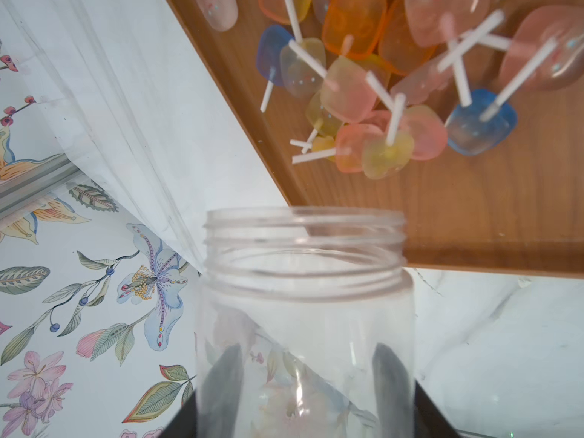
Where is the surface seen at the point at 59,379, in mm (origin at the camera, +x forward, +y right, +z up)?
(441, -374, -243)

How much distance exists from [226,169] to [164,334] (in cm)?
42.2

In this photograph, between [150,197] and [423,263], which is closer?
[423,263]

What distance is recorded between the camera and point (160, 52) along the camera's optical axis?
0.180 m

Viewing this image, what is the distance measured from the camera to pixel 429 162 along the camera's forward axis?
117 mm

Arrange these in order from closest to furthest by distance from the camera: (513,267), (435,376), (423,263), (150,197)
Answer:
1. (513,267)
2. (423,263)
3. (435,376)
4. (150,197)

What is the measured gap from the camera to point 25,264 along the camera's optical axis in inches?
19.34

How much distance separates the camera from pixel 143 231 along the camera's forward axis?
1.903 ft

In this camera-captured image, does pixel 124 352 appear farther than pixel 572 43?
Yes

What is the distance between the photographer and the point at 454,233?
133mm

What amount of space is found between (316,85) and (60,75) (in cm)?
33.4

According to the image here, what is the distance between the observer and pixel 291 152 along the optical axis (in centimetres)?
16.3

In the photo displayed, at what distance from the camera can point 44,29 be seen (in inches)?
9.90

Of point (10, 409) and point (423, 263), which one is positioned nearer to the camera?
point (423, 263)

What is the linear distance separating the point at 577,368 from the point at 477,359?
0.059 m

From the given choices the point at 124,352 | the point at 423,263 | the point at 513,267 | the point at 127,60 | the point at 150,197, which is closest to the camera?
the point at 513,267

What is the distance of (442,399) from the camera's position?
266 mm

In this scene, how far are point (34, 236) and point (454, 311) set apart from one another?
2.266 feet

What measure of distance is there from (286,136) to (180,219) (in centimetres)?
27.7

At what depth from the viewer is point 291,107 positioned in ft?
0.464

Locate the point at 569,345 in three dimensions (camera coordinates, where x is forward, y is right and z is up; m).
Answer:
(0.137, 0.162, -0.069)

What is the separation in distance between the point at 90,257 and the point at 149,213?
7.37 inches

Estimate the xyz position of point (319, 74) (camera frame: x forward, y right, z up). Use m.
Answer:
(0.115, 0.013, 0.062)
